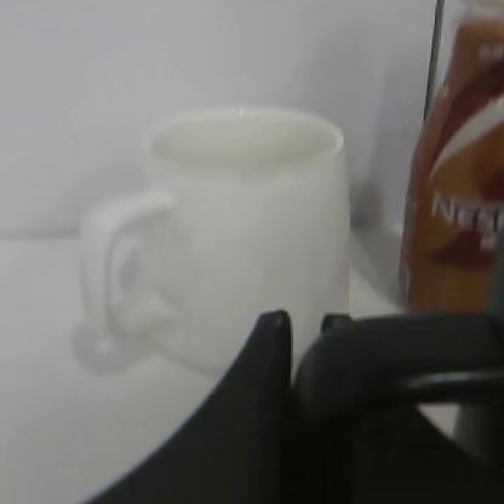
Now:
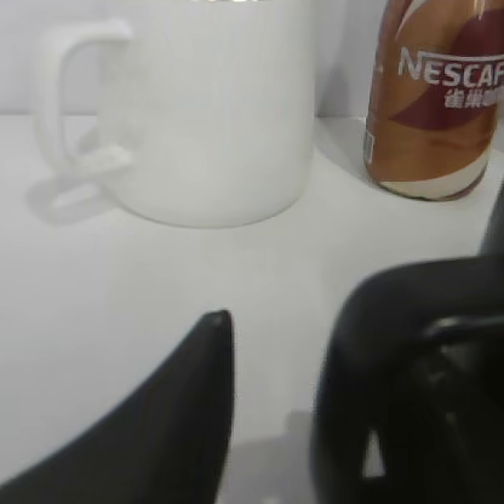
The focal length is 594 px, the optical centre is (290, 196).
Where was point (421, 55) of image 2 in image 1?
[453, 201]
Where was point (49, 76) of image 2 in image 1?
[96, 254]
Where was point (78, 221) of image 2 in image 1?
[120, 370]
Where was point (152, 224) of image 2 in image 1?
[191, 373]
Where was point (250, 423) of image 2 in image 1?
out of view
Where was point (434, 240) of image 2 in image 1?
hidden
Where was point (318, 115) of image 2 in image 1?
[353, 225]
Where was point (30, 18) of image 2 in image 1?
[80, 149]
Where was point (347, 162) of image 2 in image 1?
[382, 287]
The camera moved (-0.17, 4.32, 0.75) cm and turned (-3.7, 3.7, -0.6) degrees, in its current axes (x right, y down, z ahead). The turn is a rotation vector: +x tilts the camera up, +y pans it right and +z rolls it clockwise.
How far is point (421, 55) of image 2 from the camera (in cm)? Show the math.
Match in image 1: (453, 201)
Lens distortion: small
Without the rotation = (453, 201) rotated by (3.7, -3.7, 0.6) degrees = (413, 164)
Disparity in y = 164 - 55 = 109 px
Pixels from centre = 164 - 196 = -32 px
Depth = (focal length * move down - pixels from centre * move ahead) / disparity = (594 * 4.32 - (-32) * 0.75) / 109 = (2566.08 - (-24)) / 109 = 2590.08 / 109 = 23.8 cm
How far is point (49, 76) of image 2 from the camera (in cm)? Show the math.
Match in image 1: (96, 254)
Lens distortion: small
Without the rotation = (96, 254) rotated by (3.7, -3.7, 0.6) degrees = (53, 214)
Disparity in y = 214 - 76 = 138 px
Pixels from centre = 214 - 196 = 18 px
Depth = (focal length * move down - pixels from centre * move ahead) / disparity = (594 * 4.32 - 18 * 0.75) / 138 = (2566.08 - 13.5) / 138 = 2552.58 / 138 = 18.5 cm
